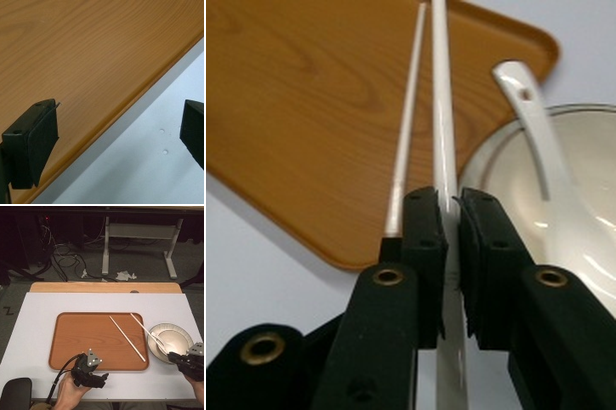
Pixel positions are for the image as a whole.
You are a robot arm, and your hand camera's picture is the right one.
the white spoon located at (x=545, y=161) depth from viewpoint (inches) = 6.8
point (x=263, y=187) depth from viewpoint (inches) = 9.9
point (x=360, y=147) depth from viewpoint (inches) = 10.5
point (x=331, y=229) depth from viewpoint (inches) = 9.1
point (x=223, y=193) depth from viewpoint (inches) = 9.9
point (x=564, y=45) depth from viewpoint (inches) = 12.7
